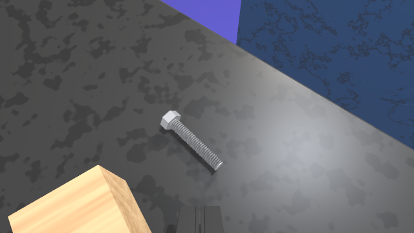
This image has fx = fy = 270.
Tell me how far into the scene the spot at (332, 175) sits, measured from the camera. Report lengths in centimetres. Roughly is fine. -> I'd estimate 13 centimetres.
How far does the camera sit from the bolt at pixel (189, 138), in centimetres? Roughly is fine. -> Its depth is about 14 centimetres.
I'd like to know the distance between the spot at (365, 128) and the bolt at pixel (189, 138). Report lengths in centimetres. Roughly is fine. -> 9 centimetres
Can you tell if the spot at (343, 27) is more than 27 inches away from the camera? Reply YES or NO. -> NO.
